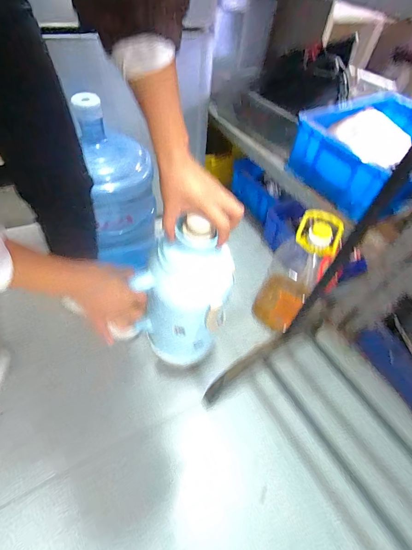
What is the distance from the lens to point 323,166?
2.115ft

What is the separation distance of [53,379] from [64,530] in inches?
12.25

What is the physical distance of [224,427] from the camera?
71.4cm

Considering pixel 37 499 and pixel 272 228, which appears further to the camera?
pixel 272 228

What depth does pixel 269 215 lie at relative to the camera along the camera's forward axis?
889mm

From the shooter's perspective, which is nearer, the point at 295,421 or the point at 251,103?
the point at 295,421

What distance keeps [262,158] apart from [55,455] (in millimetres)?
948

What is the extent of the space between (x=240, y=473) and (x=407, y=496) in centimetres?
35.5

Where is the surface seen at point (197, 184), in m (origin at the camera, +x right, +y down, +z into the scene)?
(-0.010, -0.111, 0.339)

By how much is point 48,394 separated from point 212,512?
1.592ft

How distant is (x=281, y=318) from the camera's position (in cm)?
73.7

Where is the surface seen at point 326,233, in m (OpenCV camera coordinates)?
(0.255, -0.088, 0.585)

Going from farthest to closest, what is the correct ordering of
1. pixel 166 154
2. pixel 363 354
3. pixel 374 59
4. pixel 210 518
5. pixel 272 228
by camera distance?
pixel 374 59 > pixel 272 228 > pixel 363 354 > pixel 210 518 > pixel 166 154

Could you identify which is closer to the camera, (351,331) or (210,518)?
(210,518)

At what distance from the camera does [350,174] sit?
592 mm

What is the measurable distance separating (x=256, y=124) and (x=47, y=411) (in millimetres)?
960

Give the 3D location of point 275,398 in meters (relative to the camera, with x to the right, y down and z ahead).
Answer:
(0.175, 0.312, 0.696)

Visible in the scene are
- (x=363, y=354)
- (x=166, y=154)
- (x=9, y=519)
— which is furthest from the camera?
(x=363, y=354)

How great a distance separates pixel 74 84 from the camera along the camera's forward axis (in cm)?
53.1

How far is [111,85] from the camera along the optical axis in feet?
1.828

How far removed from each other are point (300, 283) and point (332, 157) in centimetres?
29.3

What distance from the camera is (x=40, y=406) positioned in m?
0.669

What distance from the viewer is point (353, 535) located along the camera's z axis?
557mm
